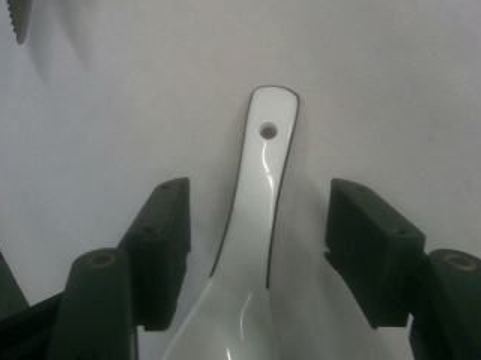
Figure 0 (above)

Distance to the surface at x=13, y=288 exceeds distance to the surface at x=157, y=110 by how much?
Roughly 0.04 meters.

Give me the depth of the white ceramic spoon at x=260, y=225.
That's 0.09 meters.

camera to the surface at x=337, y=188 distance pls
Maybe 0.09 meters.

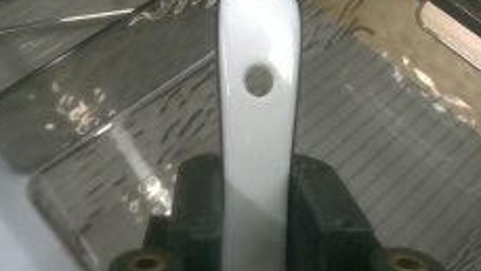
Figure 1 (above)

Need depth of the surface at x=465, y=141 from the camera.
Roughly 0.31 meters.

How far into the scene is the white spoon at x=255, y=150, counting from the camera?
It's roughly 0.08 meters from the lens.

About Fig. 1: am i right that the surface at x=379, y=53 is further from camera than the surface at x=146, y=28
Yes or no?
yes

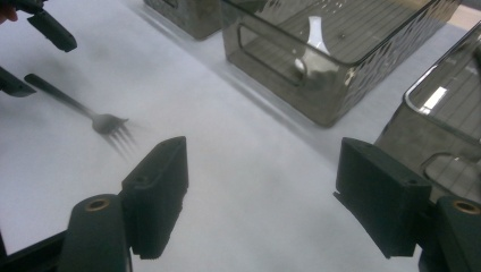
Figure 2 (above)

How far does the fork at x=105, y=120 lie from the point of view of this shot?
Looks like 0.25 meters.

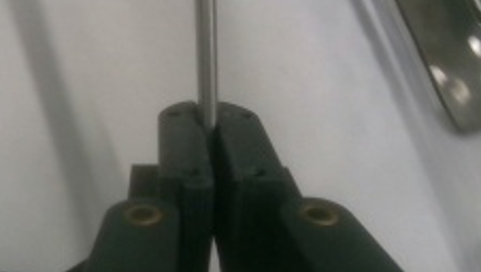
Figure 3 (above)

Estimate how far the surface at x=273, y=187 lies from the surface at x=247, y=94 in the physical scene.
Around 0.09 meters.

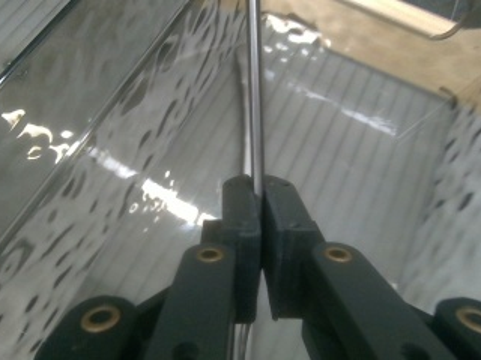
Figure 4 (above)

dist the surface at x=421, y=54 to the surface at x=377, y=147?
Estimated: 0.07 meters.

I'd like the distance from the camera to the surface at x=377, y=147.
That's 0.21 meters.

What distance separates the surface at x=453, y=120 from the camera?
Roughly 0.21 meters from the viewpoint.

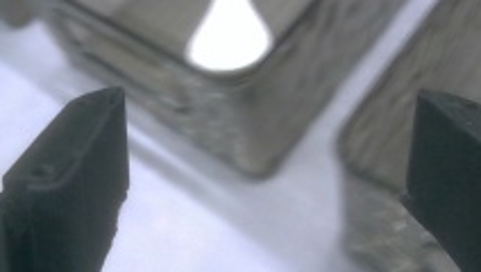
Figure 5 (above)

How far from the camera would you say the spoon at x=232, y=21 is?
Depth: 0.27 meters.

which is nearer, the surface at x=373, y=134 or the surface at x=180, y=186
Should be the surface at x=373, y=134.

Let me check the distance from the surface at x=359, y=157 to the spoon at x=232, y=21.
That's roughly 0.13 meters.

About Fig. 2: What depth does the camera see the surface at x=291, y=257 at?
The camera is 0.17 meters from the surface at x=291, y=257.

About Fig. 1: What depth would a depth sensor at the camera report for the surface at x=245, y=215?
0.08 meters, roughly.

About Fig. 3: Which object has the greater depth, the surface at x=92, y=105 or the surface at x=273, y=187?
The surface at x=92, y=105 is farther.

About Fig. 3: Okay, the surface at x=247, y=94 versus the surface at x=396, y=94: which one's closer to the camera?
It's the surface at x=247, y=94.

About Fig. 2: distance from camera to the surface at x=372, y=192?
The surface at x=372, y=192 sits about 0.08 meters away.

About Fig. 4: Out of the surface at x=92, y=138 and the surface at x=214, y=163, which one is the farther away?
The surface at x=214, y=163, by depth.

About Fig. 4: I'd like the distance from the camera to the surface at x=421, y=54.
About 0.21 meters from the camera.

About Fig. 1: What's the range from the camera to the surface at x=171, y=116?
Roughly 0.24 meters from the viewpoint.

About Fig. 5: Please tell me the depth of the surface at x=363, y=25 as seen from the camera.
About 0.23 meters.

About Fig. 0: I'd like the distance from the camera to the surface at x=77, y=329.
The depth is 0.05 meters.

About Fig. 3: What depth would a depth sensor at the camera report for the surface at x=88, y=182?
Looks like 0.13 meters.

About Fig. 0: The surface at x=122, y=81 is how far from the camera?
Close to 0.12 meters.

